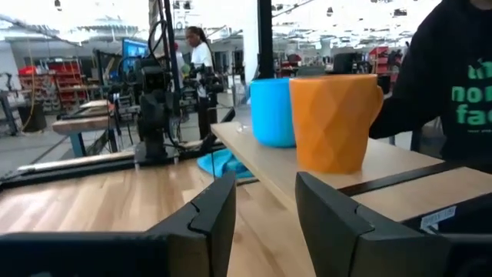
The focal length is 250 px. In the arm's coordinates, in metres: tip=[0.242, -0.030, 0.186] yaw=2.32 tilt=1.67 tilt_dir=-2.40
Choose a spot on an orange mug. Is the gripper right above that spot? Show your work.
Orange mug: pixel (334, 119)
Going straight down, the gripper lands: below the picture
Error right in the picture ≈ 0.072 m
Error up in the picture ≈ 0.135 m
Picture right, in the arm's axes = (cos(yaw), sin(yaw)) = (cos(2.32), sin(2.32)) = (-0.681, 0.732)
Picture up, in the arm's axes = (-sin(yaw), cos(yaw)) = (-0.732, -0.681)
Move = error right × picture right + error up × picture up = 0.072 × (-0.681, 0.732) + 0.135 × (-0.732, -0.681) = (-0.148, -0.039) m
New position = tip + move = (0.242, -0.030) + (-0.148, -0.039) = (0.094, -0.069) m
Length of the move = √((-0.148)² + (-0.039)²) = 0.153 m
Lined up (within 0.02 m)? 0.153 ≥ 0.02, so no
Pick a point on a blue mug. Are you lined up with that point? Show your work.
Blue mug: pixel (270, 111)
Going straight down, the gripper lands: below the picture
Error right in the picture ≈ 0.020 m
Error up in the picture ≈ 0.231 m
Picture right, in the arm's axes = (cos(yaw), sin(yaw)) = (cos(2.32), sin(2.32)) = (-0.681, 0.732)
Picture up, in the arm's axes = (-sin(yaw), cos(yaw)) = (-0.732, -0.681)
Move = error right × picture right + error up × picture up = 0.020 × (-0.681, 0.732) + 0.231 × (-0.732, -0.681) = (-0.183, -0.143) m
New position = tip + move = (0.242, -0.030) + (-0.183, -0.143) = (0.059, -0.173) m
Length of the move = √((-0.183)² + (-0.143)²) = 0.232 m
Lined up (within 0.02 m)? 0.232 ≥ 0.02, so no
